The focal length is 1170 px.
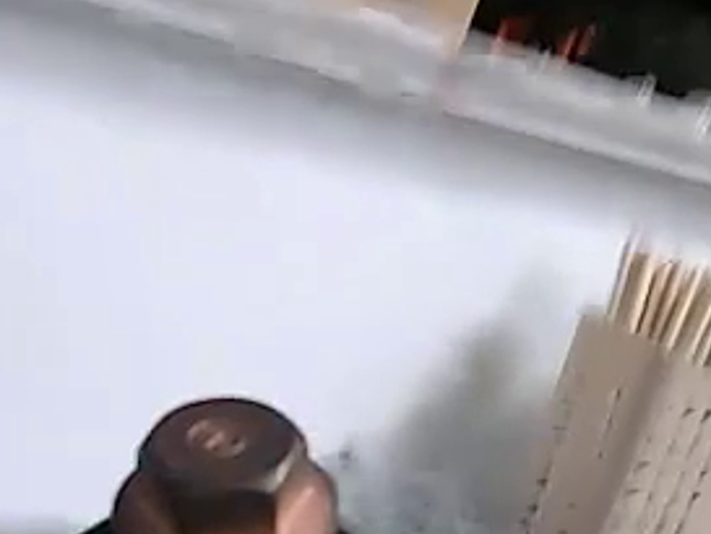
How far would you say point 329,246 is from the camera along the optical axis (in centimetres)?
60.6

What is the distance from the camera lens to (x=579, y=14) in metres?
0.82

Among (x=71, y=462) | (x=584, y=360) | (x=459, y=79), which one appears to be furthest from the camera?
(x=584, y=360)

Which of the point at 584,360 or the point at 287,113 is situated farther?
the point at 584,360

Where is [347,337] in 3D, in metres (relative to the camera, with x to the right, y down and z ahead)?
(-0.004, 0.038, 0.630)

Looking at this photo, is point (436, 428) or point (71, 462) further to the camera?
point (436, 428)

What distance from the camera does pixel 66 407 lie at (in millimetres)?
538

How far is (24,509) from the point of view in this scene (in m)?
0.54

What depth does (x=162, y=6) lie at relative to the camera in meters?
0.49

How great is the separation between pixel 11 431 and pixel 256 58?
206 millimetres

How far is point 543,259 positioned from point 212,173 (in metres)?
0.24

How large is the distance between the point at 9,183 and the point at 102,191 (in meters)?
0.04

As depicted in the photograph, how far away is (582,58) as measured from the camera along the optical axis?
78.3 centimetres

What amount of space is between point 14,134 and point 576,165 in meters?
0.34

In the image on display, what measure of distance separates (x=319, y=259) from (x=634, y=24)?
13.75 inches

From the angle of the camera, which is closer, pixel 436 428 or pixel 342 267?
pixel 342 267

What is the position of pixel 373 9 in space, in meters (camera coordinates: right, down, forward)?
(0.009, -0.133, 0.624)

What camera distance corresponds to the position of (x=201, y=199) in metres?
0.55

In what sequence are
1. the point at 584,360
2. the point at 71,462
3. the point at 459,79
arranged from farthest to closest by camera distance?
the point at 584,360
the point at 459,79
the point at 71,462

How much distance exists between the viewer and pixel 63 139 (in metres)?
0.50

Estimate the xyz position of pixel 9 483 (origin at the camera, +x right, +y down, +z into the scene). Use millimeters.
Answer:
(-161, 101, 531)

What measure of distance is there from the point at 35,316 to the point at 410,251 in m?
0.21

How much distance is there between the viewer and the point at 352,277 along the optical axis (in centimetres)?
62.1
